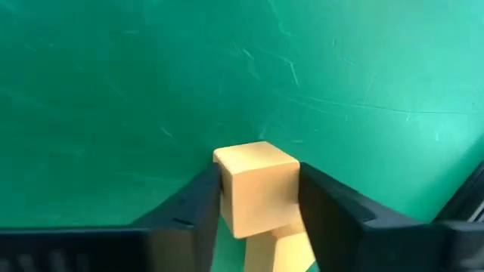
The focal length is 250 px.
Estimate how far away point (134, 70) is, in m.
0.101
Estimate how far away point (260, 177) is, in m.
0.094
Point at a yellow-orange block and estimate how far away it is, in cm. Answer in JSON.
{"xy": [259, 208], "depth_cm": 9.7}
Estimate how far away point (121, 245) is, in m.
0.034
